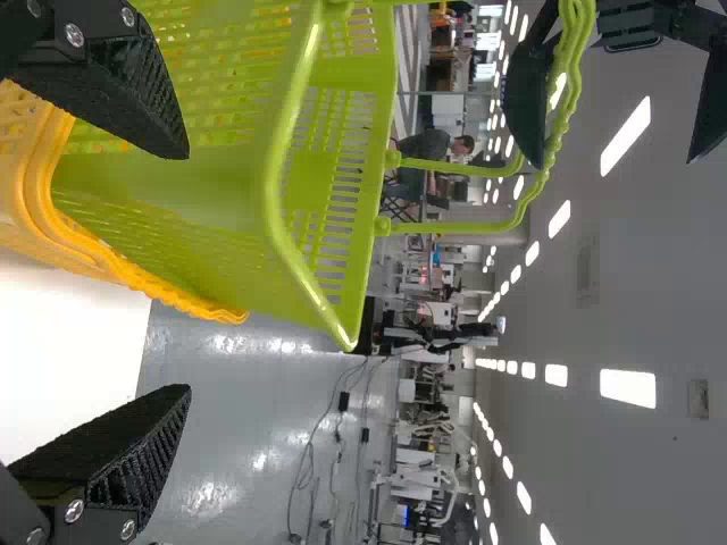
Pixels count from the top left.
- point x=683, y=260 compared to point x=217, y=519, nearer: point x=217, y=519
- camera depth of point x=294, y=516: 3.45 meters
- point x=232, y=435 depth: 2.36 meters
